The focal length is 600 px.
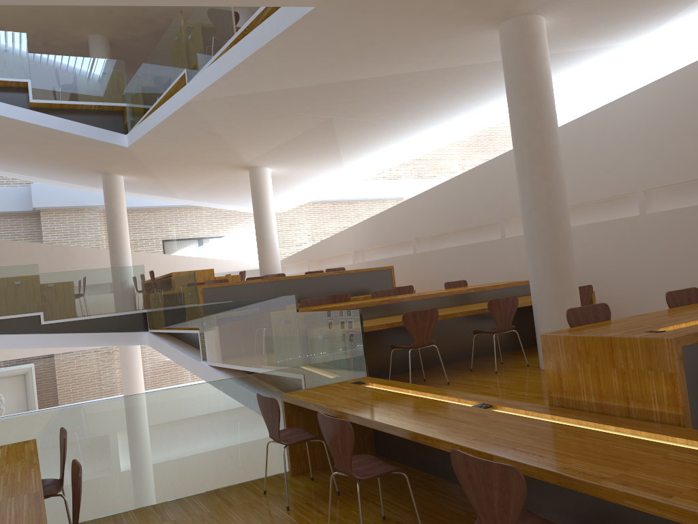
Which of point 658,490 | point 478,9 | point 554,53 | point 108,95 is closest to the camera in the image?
point 658,490

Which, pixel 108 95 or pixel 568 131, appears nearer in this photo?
pixel 568 131

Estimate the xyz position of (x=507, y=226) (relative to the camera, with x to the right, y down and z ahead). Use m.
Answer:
(2.25, -0.50, 8.59)

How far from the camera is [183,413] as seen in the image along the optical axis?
14.1ft

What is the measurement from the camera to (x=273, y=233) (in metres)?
11.8

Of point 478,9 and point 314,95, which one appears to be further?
point 314,95

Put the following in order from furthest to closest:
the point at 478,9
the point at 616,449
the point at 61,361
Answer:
the point at 61,361 > the point at 478,9 > the point at 616,449

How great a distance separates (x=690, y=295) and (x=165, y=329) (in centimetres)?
770

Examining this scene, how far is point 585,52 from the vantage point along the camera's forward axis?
6778 millimetres

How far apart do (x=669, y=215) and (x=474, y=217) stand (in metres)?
3.10

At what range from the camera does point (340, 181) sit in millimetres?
12909

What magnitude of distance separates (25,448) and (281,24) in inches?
159

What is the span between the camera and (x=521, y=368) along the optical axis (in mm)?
5771

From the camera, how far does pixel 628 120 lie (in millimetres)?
6723

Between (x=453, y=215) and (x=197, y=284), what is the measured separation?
4.26 metres

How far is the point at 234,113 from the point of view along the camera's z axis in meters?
8.32

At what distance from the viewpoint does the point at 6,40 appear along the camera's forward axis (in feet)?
31.8

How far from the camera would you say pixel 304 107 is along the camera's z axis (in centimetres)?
818

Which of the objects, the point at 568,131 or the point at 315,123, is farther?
the point at 315,123

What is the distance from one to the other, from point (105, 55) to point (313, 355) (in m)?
10.2

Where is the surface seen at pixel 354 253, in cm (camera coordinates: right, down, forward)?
(10, -17, 1241)

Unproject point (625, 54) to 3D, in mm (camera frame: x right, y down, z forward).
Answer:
(3122, -2337, 6828)

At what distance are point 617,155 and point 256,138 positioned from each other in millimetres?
5421
